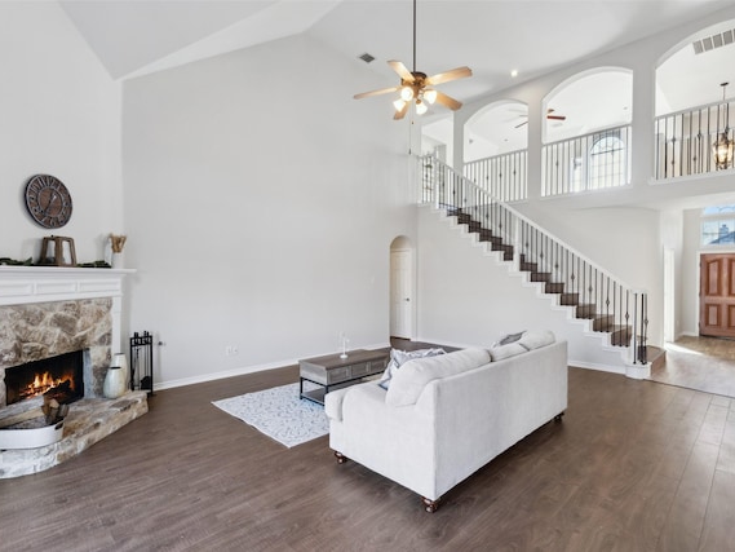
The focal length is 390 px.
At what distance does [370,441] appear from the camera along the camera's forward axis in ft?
9.29

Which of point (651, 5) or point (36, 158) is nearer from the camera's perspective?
point (36, 158)

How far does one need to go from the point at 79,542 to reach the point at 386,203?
6841mm

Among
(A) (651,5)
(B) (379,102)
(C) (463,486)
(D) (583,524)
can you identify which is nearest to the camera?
(D) (583,524)

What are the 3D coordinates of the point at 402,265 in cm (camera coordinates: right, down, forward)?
(80, -24, 892)

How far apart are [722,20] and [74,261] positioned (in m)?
9.06

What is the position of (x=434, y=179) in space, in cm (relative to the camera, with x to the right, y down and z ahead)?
(153, -220, 886)

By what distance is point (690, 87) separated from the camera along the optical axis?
811cm

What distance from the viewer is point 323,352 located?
6941 mm

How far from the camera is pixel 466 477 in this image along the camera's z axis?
2761 millimetres

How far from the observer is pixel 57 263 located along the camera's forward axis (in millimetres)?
3815

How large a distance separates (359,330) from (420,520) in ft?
17.1

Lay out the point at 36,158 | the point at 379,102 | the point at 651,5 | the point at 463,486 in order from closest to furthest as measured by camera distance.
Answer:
the point at 463,486 → the point at 36,158 → the point at 651,5 → the point at 379,102

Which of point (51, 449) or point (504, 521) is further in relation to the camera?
point (51, 449)

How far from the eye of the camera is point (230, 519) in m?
2.45

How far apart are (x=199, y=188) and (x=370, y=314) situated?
12.8 feet

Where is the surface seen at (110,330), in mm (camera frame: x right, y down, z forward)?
(-2875, 608, 4434)

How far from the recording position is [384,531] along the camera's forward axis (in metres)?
2.30

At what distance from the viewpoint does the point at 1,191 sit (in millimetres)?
3469

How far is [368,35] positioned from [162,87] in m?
3.54

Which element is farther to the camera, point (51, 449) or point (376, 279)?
point (376, 279)

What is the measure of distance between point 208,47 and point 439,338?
6417mm

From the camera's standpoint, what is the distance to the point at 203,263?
17.6 feet
